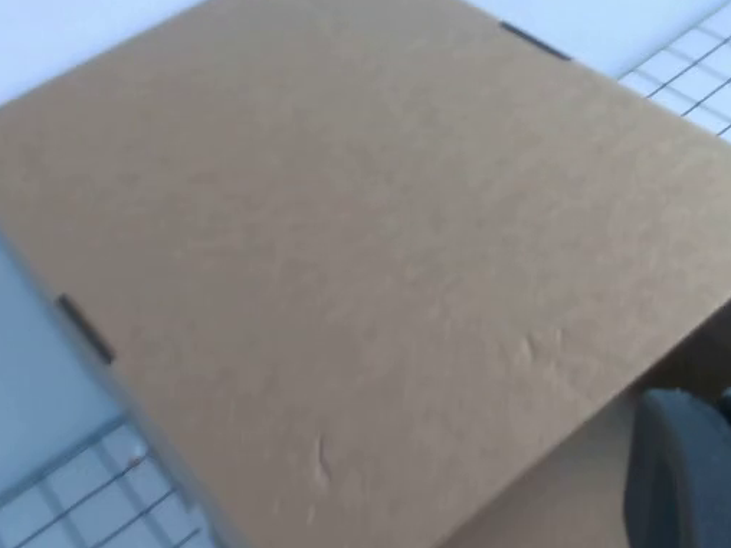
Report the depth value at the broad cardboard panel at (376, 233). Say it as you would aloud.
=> sixteen inches
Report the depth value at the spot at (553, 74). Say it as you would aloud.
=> eighteen inches
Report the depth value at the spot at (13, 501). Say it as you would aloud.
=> twenty-six inches
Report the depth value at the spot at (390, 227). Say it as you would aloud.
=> sixteen inches
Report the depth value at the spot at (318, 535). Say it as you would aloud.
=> twelve inches
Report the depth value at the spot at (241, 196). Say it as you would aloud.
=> seventeen inches
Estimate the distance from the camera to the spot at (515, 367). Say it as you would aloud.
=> fourteen inches
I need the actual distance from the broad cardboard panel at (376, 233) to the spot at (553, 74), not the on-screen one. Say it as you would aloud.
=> six inches
